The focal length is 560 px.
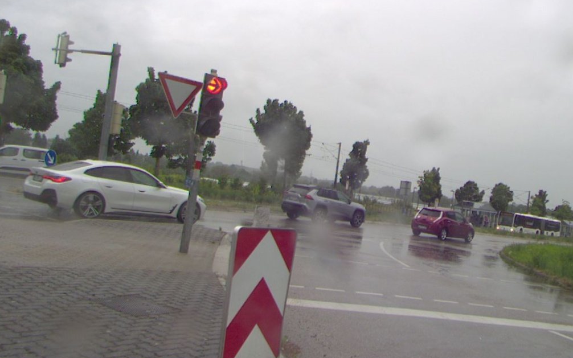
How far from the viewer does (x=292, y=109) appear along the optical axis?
52.2 meters

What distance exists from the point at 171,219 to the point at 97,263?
7.79 m

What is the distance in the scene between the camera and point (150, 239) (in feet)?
40.3

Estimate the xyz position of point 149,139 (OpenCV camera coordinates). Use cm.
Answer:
(-1029, -291, 4536)

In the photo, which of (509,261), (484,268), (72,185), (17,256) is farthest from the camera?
(509,261)

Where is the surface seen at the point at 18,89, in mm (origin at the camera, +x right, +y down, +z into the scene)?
(-16815, -5481, 39069)

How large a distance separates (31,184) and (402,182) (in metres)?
52.3

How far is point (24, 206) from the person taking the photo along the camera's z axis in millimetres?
13975

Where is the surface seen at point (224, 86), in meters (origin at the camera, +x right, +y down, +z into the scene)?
(-1.11, -1.66, 10.79)

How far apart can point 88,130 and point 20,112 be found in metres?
19.3

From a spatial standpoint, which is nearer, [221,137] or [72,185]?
[221,137]

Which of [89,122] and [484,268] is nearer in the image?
[484,268]

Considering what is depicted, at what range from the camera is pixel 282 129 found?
168ft

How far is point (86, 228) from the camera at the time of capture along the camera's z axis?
12.8 meters

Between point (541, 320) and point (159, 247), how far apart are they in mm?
7067

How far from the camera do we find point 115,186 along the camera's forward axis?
15.3 m

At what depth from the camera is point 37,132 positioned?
4210 cm

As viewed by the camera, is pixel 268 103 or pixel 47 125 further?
pixel 268 103

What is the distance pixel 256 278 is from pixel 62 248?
3.12 meters

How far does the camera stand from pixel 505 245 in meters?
25.5

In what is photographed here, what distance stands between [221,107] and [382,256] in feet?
23.8

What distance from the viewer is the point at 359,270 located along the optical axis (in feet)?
39.9

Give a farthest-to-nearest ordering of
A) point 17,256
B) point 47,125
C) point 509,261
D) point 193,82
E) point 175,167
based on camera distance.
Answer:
point 175,167 > point 47,125 > point 509,261 > point 193,82 > point 17,256
